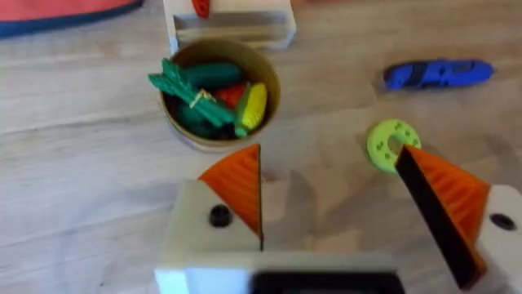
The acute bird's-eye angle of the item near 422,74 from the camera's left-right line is 7 deg.
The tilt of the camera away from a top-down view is 20 deg.
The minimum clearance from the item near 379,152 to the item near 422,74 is 5.3 centimeters.
